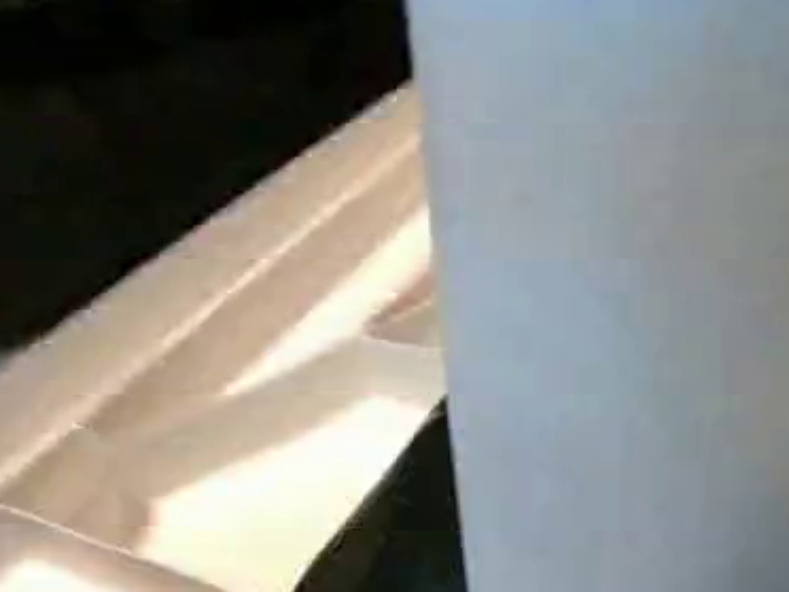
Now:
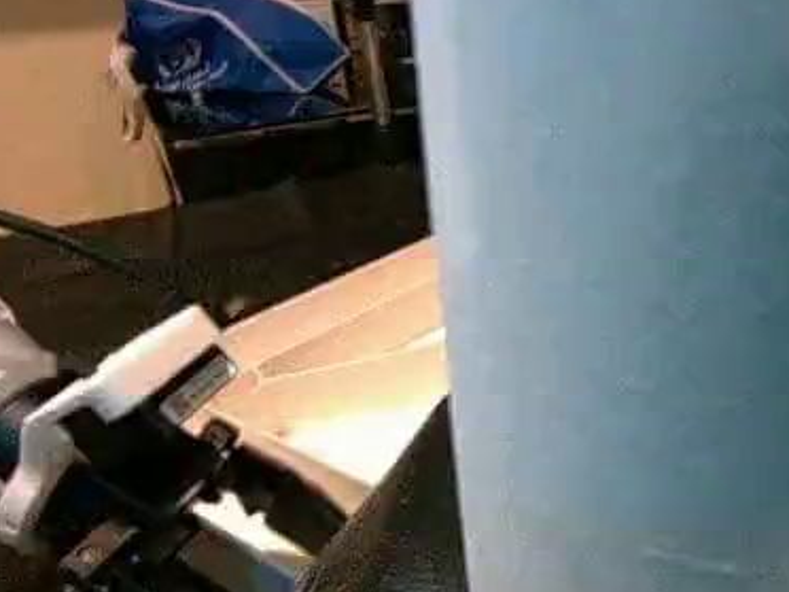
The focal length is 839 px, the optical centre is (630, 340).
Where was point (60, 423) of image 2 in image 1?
out of view
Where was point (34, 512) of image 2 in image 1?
out of view
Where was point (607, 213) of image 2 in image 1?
out of view
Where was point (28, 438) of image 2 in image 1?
out of view
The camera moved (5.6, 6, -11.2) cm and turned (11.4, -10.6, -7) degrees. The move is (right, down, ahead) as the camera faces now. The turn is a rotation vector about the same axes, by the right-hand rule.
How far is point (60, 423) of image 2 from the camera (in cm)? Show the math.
Match in image 1: out of view, so can't triangulate
Estimated depth ~ 27.6 cm
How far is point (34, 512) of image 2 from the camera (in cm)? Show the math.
Match in image 1: out of view, so can't triangulate
Estimated depth ~ 28.1 cm
